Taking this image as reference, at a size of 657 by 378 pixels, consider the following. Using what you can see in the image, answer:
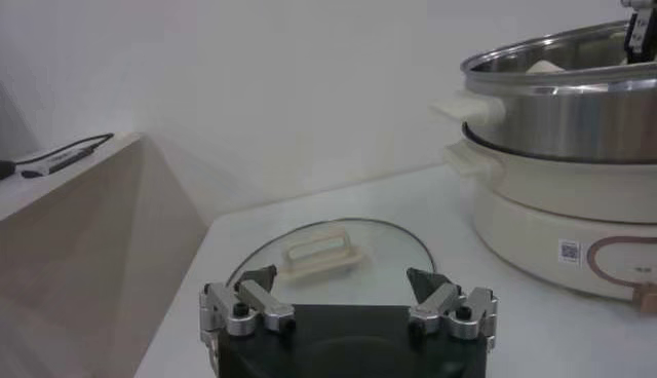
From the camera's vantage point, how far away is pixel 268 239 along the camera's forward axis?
0.564m

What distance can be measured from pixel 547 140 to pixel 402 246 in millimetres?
236

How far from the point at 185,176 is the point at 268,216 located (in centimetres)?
18.4

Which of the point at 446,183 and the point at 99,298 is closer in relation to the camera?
the point at 446,183

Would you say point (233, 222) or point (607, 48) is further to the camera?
point (233, 222)

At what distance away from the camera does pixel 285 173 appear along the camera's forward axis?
668 millimetres

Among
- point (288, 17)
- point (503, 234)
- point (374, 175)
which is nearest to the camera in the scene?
point (503, 234)

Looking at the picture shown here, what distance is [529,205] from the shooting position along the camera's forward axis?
1.088ft

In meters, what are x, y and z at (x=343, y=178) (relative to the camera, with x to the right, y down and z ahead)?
(0.027, -0.024, 0.678)

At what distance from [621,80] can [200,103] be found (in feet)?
1.895

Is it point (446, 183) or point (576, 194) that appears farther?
point (446, 183)

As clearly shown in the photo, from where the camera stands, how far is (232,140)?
635 mm

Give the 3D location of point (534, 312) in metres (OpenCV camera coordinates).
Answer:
(0.201, 0.120, 0.329)

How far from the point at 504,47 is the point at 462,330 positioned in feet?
1.373

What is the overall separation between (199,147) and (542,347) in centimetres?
59.5

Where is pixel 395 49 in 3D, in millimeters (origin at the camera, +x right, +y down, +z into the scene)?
(114, -243, 583)

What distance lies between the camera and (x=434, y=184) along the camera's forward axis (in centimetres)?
60.5

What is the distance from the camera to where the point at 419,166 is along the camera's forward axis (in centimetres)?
67.7

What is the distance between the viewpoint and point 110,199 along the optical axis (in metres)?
0.669

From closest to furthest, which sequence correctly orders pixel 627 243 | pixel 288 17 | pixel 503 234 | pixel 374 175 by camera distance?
pixel 627 243
pixel 503 234
pixel 288 17
pixel 374 175

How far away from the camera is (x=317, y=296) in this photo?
0.416 meters

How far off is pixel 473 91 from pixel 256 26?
385mm

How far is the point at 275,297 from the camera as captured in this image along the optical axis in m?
0.430
